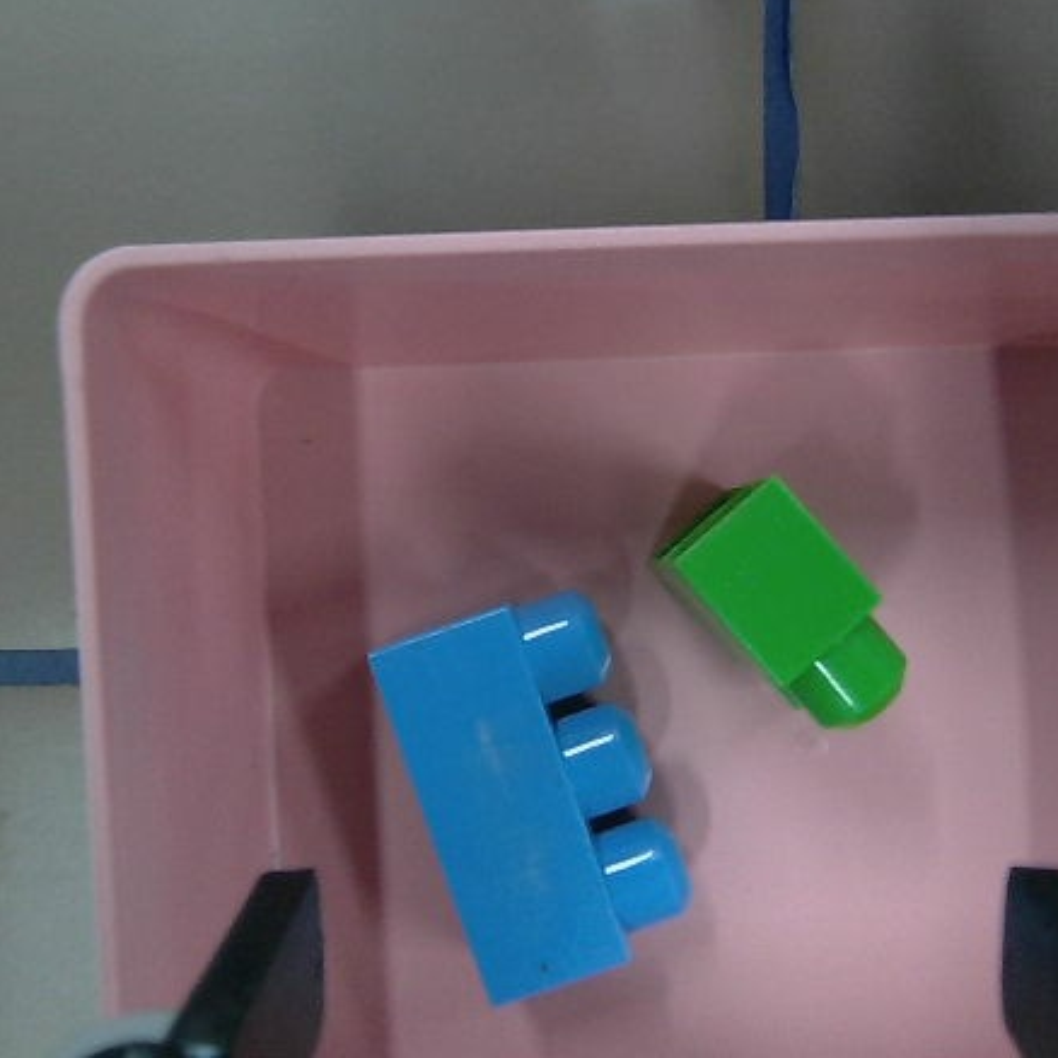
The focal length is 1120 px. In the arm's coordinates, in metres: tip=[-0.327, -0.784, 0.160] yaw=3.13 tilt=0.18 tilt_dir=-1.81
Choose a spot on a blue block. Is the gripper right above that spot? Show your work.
Blue block: pixel (532, 805)
Where the gripper would land: (617, 739)
Error right in the picture ≈ -0.022 m
Error up in the picture ≈ -0.016 m
Picture right, in the arm's axes = (cos(yaw), sin(yaw)) = (cos(3.13), sin(3.13)) = (-1.000, 0.012)
Picture up, in the arm's axes = (-sin(yaw), cos(yaw)) = (-0.012, -1.000)
Move = error right · picture right + error up · picture up = -0.022 · (-1.000, 0.012) + (-0.016) · (-0.012, -1.000) = (0.022, 0.016) m
Target = tip + move = (-0.327, -0.784) + (0.022, 0.016) = (-0.305, -0.768) m
Distance to move = √(0.022² + 0.016²) = 0.027 m
Lined up (within 0.02 m)? 0.027 ≥ 0.02, so no
